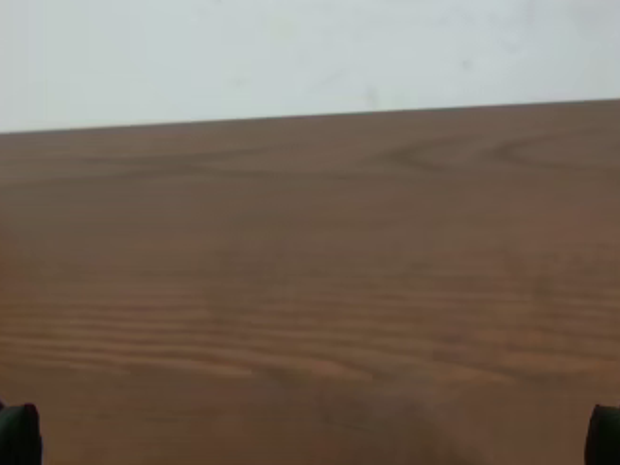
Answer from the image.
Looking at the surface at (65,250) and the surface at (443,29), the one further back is the surface at (443,29).
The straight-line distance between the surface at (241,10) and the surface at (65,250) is 27.7 cm.
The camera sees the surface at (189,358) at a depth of 35.1 cm.
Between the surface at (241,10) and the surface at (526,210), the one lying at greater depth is the surface at (241,10).
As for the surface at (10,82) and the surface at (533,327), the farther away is the surface at (10,82).
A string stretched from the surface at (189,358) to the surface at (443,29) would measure 37.9 cm.
